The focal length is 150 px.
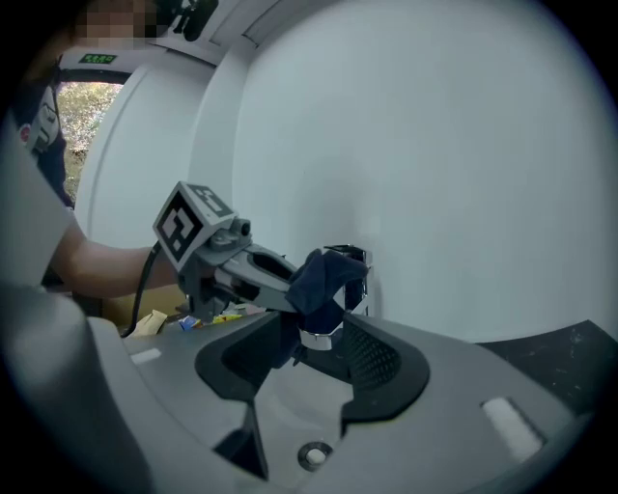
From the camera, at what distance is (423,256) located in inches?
8.17

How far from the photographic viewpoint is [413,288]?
0.713ft

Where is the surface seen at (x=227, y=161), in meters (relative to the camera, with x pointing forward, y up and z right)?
(0.562, 0.376, -0.381)

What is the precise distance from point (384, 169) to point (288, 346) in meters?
0.316

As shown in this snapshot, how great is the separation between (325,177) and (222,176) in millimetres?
501

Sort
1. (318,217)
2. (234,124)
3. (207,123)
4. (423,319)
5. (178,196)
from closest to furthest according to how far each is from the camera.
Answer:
(178,196) < (423,319) < (318,217) < (207,123) < (234,124)

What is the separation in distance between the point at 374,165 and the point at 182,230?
309 mm

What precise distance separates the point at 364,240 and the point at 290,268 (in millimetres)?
157

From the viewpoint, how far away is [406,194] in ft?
0.720

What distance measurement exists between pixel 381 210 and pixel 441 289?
17.3 cm

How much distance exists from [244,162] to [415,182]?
0.598m

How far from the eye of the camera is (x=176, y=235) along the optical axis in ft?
0.350

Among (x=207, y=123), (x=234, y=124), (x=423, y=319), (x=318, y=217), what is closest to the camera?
(x=423, y=319)

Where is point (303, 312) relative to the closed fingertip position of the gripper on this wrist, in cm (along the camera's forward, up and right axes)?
(2.6, -1.3, 0.0)

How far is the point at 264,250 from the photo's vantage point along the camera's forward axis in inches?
7.82

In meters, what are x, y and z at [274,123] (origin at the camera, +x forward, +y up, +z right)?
(0.417, 0.424, -0.126)

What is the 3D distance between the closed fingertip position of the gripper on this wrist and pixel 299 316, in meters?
0.043

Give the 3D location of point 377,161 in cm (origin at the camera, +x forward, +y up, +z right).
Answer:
(24.4, 15.8, 12.8)

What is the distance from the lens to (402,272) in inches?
9.06

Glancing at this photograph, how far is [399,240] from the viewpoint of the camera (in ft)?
0.761

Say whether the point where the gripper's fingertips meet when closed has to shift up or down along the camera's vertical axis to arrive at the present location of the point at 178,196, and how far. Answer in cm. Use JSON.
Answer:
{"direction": "up", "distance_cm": 9.7}

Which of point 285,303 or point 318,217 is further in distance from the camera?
point 318,217

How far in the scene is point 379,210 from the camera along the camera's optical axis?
249mm

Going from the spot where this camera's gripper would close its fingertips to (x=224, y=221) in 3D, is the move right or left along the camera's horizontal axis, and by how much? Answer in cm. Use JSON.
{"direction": "left", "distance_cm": 8.1}

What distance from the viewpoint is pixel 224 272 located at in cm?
12.4

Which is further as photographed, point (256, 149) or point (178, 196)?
point (256, 149)

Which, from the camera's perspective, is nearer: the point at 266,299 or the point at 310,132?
the point at 266,299
